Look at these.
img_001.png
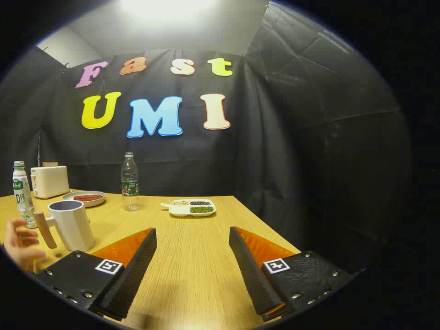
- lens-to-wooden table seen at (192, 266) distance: 19 cm
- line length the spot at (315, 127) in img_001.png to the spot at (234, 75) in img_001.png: 73 cm
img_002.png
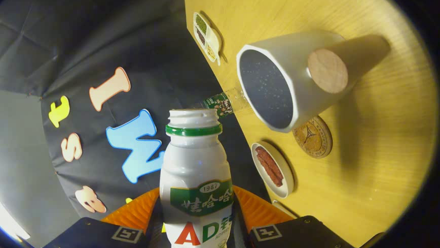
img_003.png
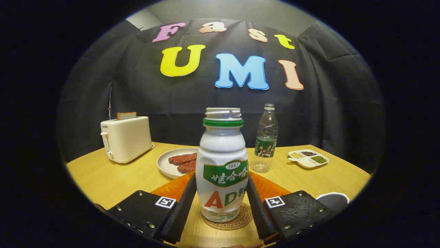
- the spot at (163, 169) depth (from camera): 27 cm
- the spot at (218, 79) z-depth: 64 cm
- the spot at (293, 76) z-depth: 64 cm
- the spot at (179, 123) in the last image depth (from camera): 65 cm
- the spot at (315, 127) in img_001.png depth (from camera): 55 cm
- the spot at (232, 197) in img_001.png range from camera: 71 cm
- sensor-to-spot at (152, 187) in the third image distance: 19 cm
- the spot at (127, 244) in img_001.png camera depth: 9 cm
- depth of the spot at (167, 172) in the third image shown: 27 cm
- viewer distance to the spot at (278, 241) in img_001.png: 26 cm
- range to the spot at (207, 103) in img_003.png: 65 cm
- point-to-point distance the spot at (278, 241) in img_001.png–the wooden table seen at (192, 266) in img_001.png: 18 cm
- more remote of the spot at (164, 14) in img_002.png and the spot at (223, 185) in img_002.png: the spot at (164, 14) in img_002.png
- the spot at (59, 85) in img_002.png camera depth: 68 cm
